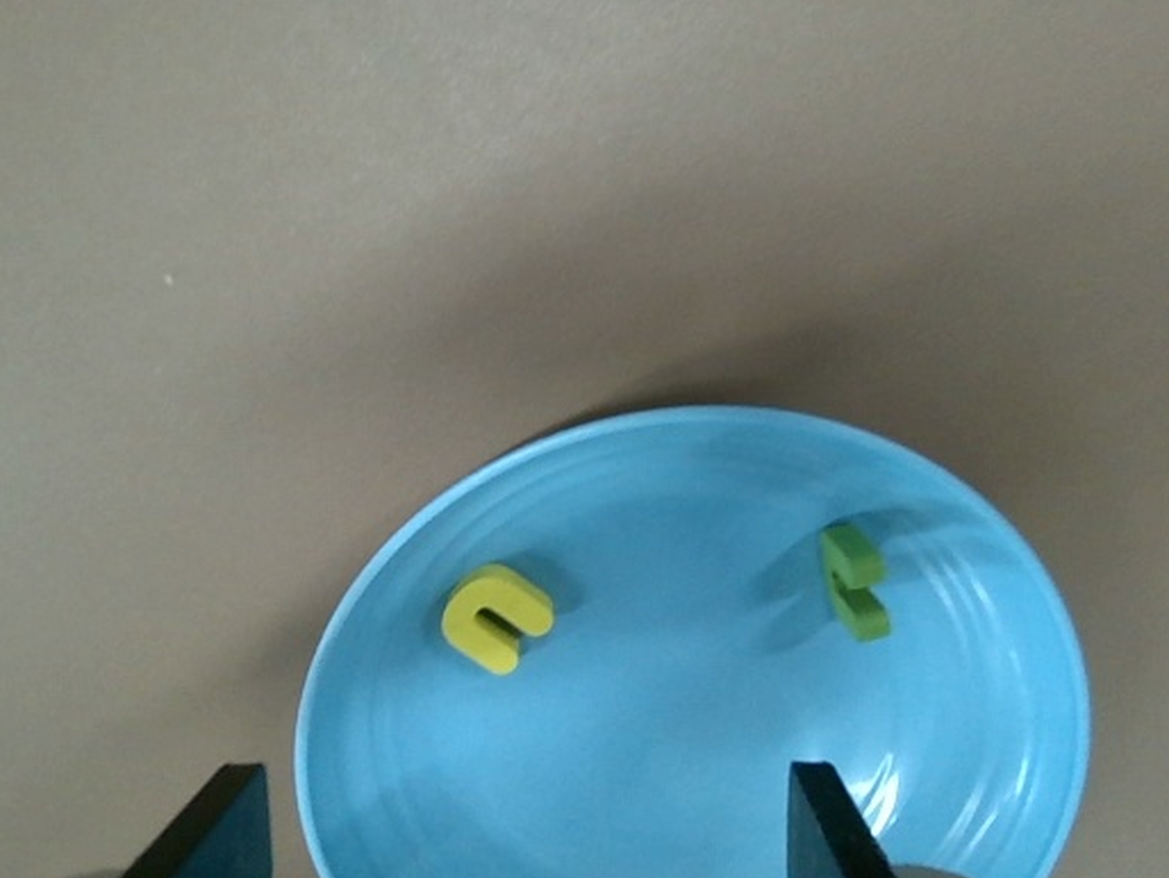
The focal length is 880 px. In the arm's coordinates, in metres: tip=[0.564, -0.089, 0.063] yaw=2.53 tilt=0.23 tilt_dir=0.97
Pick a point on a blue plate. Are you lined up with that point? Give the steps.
Blue plate: pixel (567, 819)
Where the gripper would land: (544, 626)
Gap right in the image ≈ 0.004 m
Gap up in the image ≈ -0.063 m
Image right, in the arm's axes = (cos(yaw), sin(yaw)) = (cos(2.53), sin(2.53)) = (-0.819, 0.574)
Image up, in the arm's axes = (-sin(yaw), cos(yaw)) = (-0.574, -0.819)
Move = gap right × image right + gap up × image up = 0.004 × (-0.819, 0.574) + (-0.063) × (-0.574, -0.819) = (0.033, 0.054) m
Goal = tip + move = (0.564, -0.089) + (0.033, 0.054) = (0.597, -0.035) m
Length of the move = √(0.033² + 0.054²) = 0.063 m
Lined up (within 0.02 m)? 0.063 ≥ 0.02, so no
